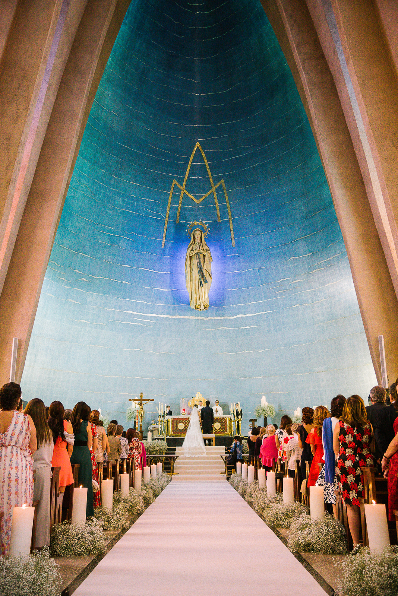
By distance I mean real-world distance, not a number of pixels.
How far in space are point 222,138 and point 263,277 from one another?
5420 millimetres

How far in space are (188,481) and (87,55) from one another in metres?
10.3

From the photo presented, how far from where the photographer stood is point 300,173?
15438 mm

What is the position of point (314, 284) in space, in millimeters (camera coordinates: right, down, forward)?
(3604, -435, 15023)

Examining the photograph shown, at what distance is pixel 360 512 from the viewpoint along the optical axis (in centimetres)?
380

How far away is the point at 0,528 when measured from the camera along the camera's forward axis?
10.4ft

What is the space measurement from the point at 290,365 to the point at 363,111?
9.97m

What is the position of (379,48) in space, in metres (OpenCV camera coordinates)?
(2.77, -3.83, 7.39)

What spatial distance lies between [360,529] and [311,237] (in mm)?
12076

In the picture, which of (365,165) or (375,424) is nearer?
(375,424)

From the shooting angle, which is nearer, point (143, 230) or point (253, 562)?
point (253, 562)

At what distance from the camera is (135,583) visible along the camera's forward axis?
3.17 meters

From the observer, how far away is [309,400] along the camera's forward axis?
14883 millimetres

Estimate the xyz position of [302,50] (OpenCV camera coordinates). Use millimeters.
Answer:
(2375, -5698, 11117)

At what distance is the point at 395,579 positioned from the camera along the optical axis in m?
2.62

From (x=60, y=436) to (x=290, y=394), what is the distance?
39.5 ft

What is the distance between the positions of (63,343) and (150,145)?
7.67 meters

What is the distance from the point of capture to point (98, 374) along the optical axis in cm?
1585

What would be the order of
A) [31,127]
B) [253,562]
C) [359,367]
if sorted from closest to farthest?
[253,562] < [31,127] < [359,367]

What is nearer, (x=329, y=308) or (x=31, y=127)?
(x=31, y=127)

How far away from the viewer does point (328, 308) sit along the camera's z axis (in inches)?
567

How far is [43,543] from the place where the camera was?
381 cm

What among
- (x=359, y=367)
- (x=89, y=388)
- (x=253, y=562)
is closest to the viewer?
(x=253, y=562)
